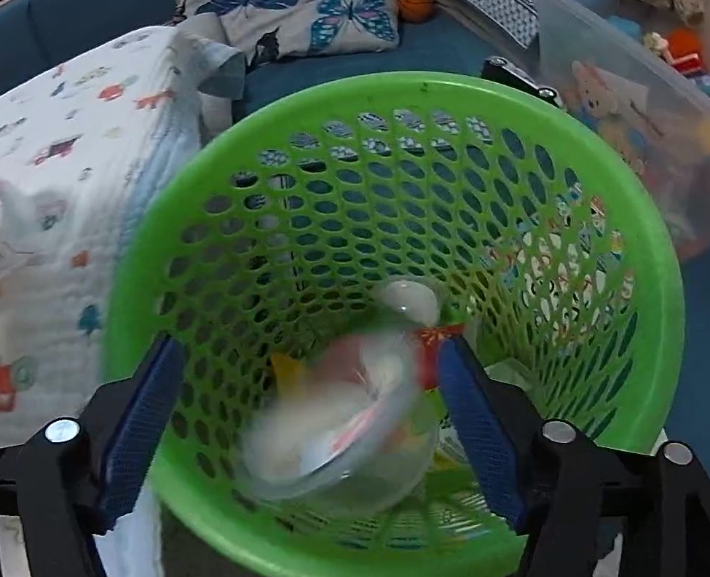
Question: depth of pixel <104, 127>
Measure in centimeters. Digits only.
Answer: 30.3

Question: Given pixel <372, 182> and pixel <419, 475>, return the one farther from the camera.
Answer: pixel <372, 182>

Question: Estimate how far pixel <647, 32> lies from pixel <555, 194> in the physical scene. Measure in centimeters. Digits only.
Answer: 58.6

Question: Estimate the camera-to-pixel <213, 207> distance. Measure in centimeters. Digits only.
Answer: 25.1

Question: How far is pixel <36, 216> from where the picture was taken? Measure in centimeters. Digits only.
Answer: 25.4

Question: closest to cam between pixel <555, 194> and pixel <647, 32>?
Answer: pixel <555, 194>

